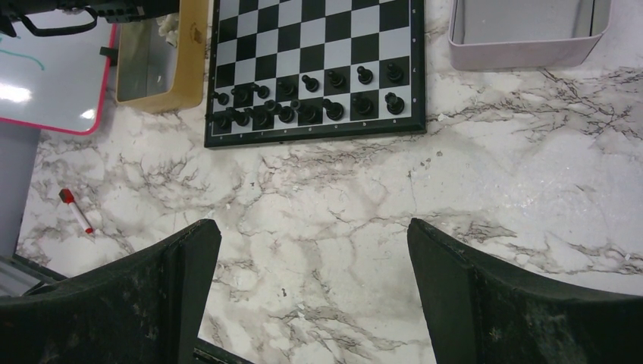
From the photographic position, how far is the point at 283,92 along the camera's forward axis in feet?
1.250

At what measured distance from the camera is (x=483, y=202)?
309mm

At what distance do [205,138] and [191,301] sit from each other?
1.155 ft

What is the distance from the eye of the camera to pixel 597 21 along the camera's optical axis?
28.0 cm

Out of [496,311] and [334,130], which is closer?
[496,311]

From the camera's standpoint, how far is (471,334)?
0.085 m

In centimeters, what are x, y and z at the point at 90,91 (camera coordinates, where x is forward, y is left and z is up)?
(51.7, 36.9, 14.7)

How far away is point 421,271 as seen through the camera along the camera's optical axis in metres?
0.130

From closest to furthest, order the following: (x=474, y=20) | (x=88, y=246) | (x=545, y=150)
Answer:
(x=545, y=150) < (x=474, y=20) < (x=88, y=246)

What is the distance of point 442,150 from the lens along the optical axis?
32.9 cm

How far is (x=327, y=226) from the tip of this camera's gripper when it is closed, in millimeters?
224

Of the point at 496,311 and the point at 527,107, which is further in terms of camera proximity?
the point at 527,107

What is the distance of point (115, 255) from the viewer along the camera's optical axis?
50.8 cm

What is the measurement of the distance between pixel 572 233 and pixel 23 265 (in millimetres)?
844

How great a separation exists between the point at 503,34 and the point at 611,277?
235 mm

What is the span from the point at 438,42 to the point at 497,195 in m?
0.167

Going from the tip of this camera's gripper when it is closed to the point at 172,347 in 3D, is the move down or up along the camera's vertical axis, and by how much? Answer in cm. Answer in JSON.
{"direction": "down", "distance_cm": 3.3}

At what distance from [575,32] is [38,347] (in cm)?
39.5

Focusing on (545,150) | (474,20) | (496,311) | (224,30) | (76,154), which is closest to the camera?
(496,311)

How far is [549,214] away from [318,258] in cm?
22.9

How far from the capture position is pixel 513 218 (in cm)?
29.8

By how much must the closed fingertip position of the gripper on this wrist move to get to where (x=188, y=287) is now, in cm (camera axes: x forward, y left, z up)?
(-3.3, 4.3, -1.8)

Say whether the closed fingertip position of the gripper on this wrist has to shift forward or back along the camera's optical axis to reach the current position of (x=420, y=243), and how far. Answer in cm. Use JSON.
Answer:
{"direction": "back", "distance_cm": 2.0}

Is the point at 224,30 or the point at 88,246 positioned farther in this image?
the point at 88,246

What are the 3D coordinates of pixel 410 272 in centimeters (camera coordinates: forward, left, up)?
(33.0, -8.8, -8.9)

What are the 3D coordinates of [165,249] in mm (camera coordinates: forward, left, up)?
(104, 50, -21)

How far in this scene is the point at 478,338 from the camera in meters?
0.081
